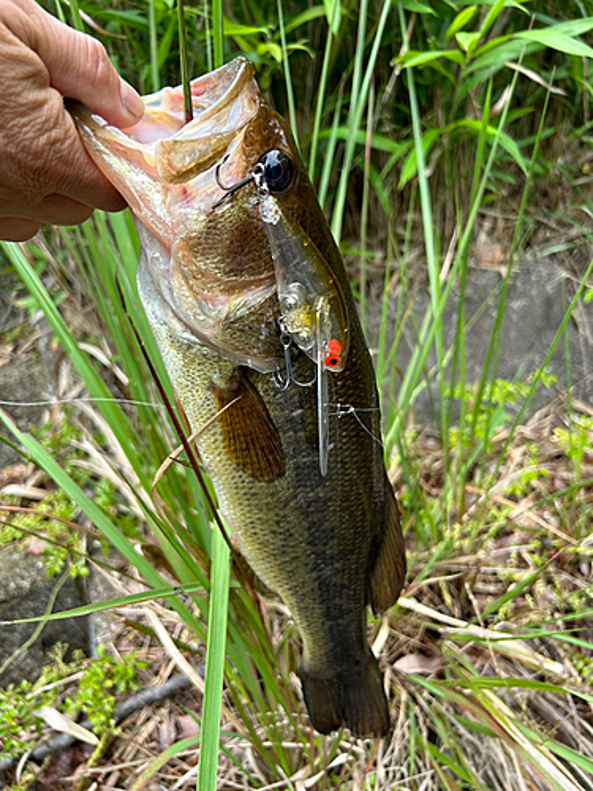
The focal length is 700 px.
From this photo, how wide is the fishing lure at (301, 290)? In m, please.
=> 0.024 m
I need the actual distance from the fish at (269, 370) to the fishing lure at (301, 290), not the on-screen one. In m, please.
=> 0.041 m
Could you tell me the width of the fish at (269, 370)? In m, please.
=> 0.084 m
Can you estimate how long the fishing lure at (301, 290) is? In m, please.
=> 0.131 m
